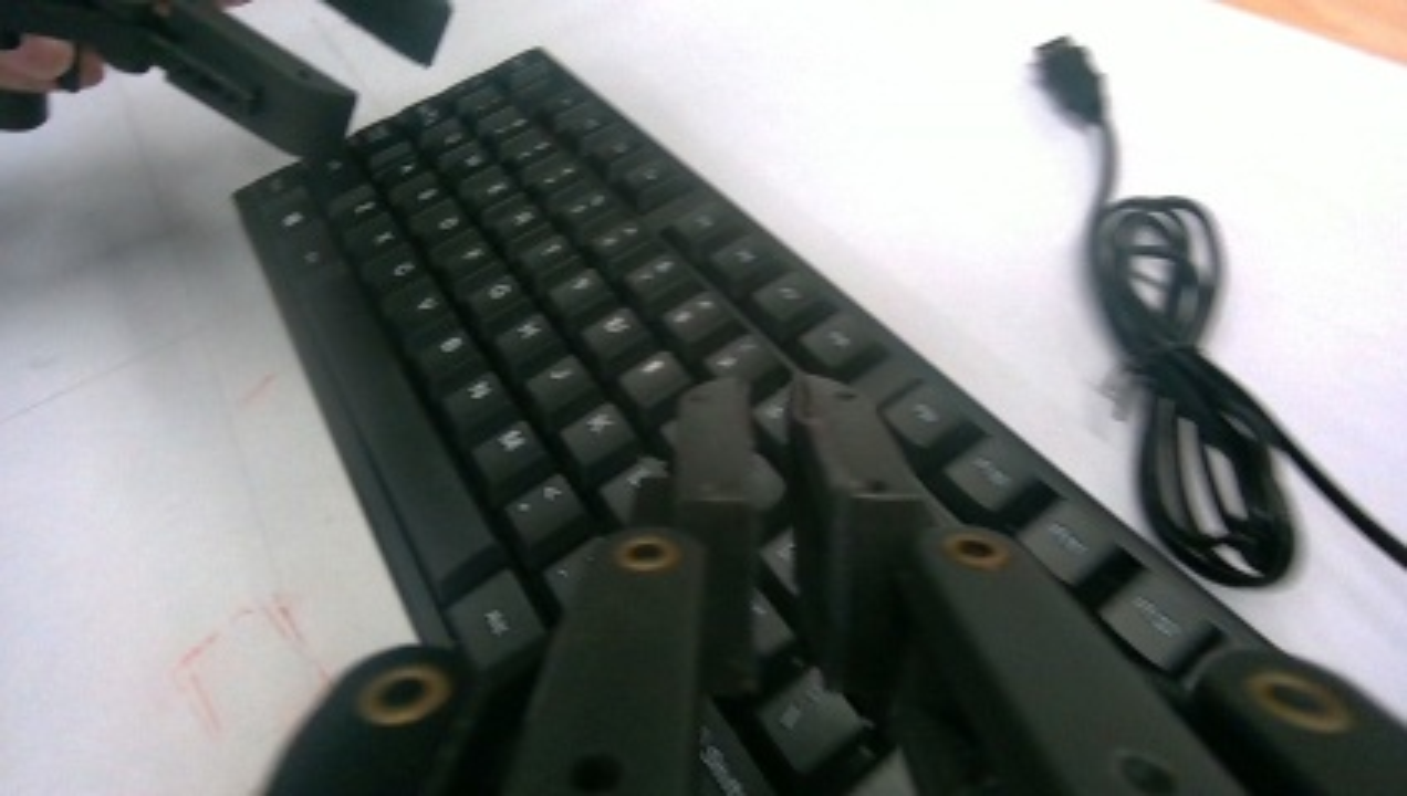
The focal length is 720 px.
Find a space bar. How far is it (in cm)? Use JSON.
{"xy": [462, 555], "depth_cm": 15.4}
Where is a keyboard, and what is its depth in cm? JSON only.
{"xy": [525, 280], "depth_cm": 20.5}
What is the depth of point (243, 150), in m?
0.294
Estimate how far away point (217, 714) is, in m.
0.157
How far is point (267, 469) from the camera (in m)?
0.196
